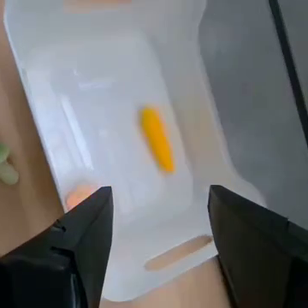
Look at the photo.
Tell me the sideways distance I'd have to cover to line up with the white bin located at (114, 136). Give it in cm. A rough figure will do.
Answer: Measured sideways from the fingers, the position of the white bin located at (114, 136) is 3 cm to the left.
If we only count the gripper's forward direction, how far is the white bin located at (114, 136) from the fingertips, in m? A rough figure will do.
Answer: The white bin located at (114, 136) lies ahead of the gripper tips, along the gripper axis, by 0.15 m.
